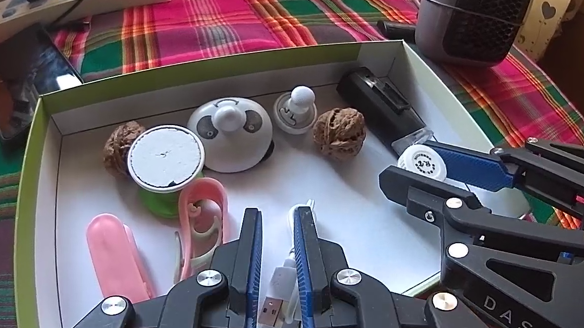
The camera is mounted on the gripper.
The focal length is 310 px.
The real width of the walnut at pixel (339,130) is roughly 2.8 centimeters.
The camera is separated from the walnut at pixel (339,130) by 15.6 centimeters.
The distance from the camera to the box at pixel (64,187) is 14.1 centimeters.
